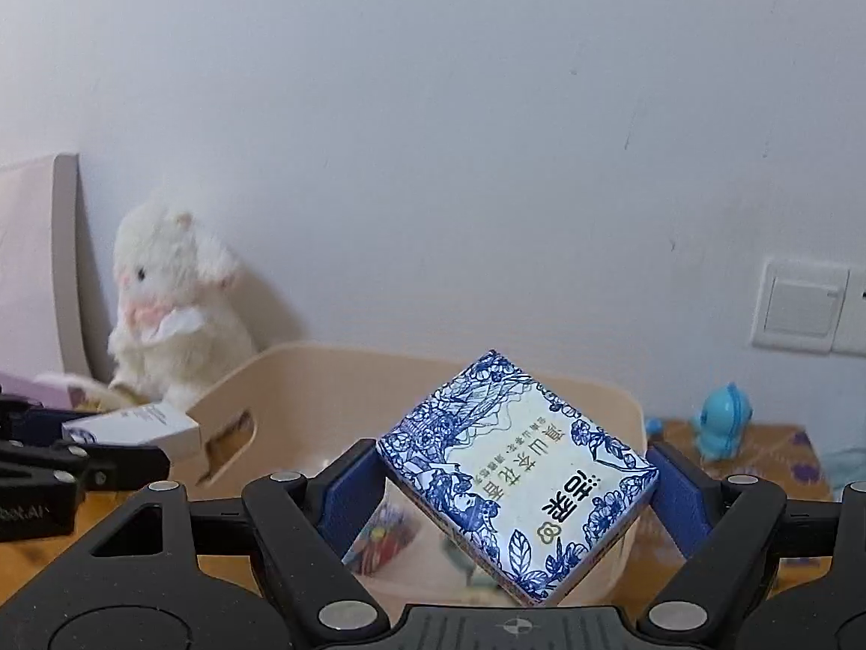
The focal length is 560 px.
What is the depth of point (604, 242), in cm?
49.2
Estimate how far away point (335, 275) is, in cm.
54.5
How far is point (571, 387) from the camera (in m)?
0.389
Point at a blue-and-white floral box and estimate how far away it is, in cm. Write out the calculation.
Position in the image: (517, 470)
Edge pixels: (451, 541), (575, 408)
Apparent size = sqrt((575 - 451)**2 + (541 - 408)**2) = 182 px
Actual size ~ 4.4 cm
Distance = focal length * actual size / apparent size = 560 * 4.4 / 182 = 13.5 cm
